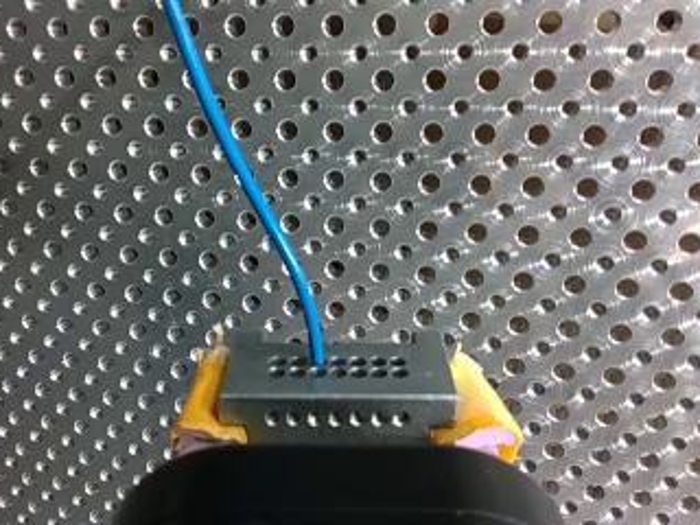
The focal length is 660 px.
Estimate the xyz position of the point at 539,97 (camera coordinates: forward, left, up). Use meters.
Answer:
(0.254, -0.071, 0.062)

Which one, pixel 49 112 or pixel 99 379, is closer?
pixel 49 112

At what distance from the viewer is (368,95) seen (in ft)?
0.870

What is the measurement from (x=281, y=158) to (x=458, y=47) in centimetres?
8.4

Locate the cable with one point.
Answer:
[246,173]

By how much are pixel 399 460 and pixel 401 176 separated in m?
0.202

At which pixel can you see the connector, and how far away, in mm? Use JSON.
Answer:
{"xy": [340, 379], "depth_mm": 117}

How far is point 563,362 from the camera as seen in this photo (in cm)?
28.6

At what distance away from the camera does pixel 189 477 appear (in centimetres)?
7.9

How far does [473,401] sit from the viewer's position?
0.119 m

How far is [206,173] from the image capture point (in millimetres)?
294

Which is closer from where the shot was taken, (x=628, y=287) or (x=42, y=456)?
(x=628, y=287)

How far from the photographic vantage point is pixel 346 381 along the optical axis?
0.116 meters

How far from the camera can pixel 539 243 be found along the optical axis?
0.891ft

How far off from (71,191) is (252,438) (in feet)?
0.750

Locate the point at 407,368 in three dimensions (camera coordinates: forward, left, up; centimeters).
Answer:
(11.9, -1.0, -1.9)

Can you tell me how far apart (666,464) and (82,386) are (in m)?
0.284

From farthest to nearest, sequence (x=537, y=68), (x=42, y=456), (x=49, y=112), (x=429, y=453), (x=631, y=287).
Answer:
(x=42, y=456) → (x=49, y=112) → (x=631, y=287) → (x=537, y=68) → (x=429, y=453)

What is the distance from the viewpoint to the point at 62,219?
0.310 meters
